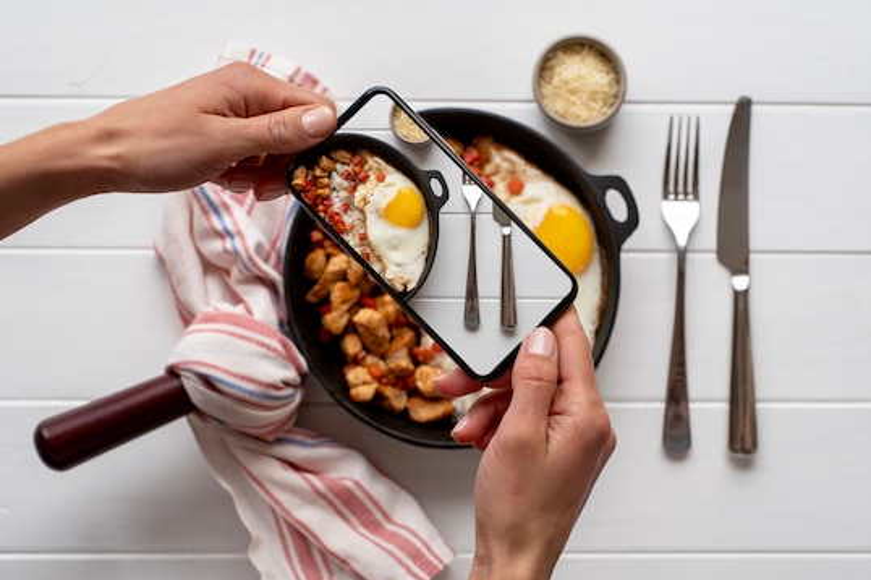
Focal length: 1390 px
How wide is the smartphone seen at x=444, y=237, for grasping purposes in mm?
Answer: 76
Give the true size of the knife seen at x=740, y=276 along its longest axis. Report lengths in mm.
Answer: 220
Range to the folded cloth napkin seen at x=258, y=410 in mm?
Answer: 819
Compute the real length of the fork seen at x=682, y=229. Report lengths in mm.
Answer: 205
